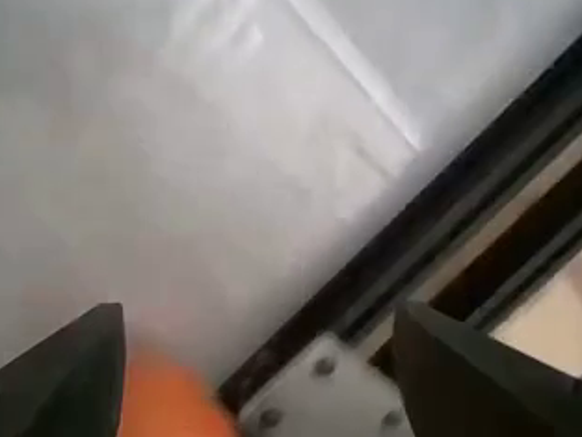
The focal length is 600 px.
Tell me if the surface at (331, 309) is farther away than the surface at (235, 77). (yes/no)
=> Yes
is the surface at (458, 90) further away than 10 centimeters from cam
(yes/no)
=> Yes
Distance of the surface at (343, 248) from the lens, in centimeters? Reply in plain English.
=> I'd estimate 24.9 centimeters.
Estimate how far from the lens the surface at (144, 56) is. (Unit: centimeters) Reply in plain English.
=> 18.3 centimeters.
